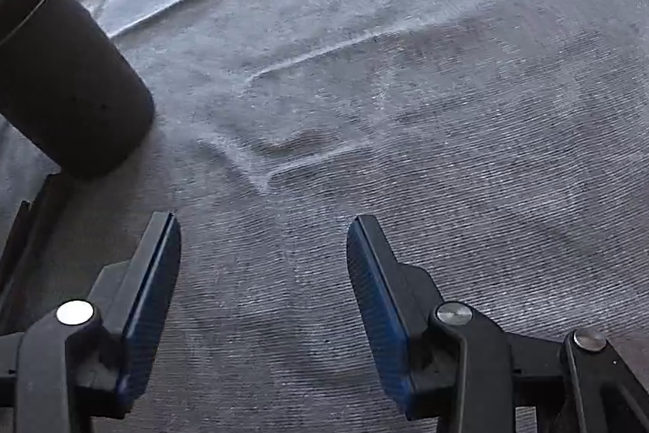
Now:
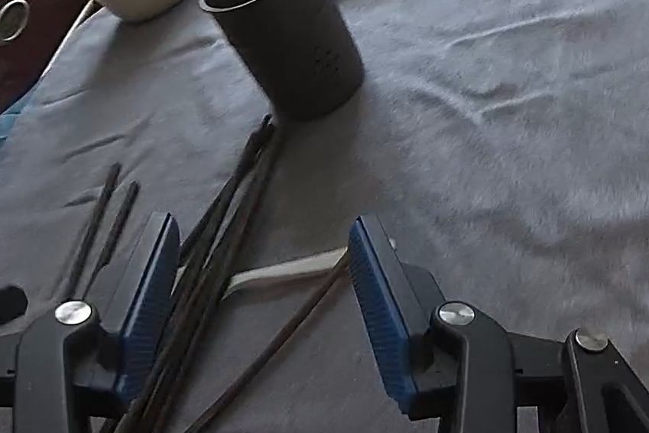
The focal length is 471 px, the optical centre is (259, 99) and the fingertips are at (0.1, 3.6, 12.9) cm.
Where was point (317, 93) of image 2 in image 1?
[89, 150]
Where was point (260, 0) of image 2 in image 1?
out of view
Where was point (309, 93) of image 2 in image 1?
[81, 151]
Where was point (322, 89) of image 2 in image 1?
[93, 145]
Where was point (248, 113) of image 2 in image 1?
[41, 167]
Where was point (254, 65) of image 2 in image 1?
[18, 120]
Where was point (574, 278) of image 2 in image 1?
[367, 422]
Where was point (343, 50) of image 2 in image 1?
[119, 96]
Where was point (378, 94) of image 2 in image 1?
[162, 147]
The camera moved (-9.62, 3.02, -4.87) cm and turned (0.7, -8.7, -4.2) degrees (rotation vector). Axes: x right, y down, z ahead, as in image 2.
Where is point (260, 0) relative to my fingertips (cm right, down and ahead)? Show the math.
Same point in image 1: out of view, so can't triangulate
Depth ≈ 26.2 cm
Right of the camera = (x - centre x) · depth / focal length = (260 - 259) · 26.2 / 471 = 0.1 cm
Down from the camera = (y - centre y) · depth / focal length = (0 - 99) · 26.2 / 471 = -5.5 cm
Offset = (right, down, depth) - fingertips = (0.1, -5.5, 26.2) - (0.1, 3.6, 12.9) = (0.0, -9.1, 13.3) cm
Between the fingers? no
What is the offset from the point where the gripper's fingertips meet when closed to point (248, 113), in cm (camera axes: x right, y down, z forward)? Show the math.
Same point in image 1: (41, 167)
Lens distortion: too large to triangulate
Depth ≈ 36.3 cm
Right of the camera = (x - centre x) · depth / focal length = (248 - 259) · 36.3 / 471 = -0.8 cm
Down from the camera = (y - centre y) · depth / focal length = (113 - 99) · 36.3 / 471 = 1.1 cm
Offset = (right, down, depth) - fingertips = (-0.8, 1.1, 36.3) - (0.1, 3.6, 12.9) = (-0.9, -2.5, 23.4) cm
Between the fingers? no
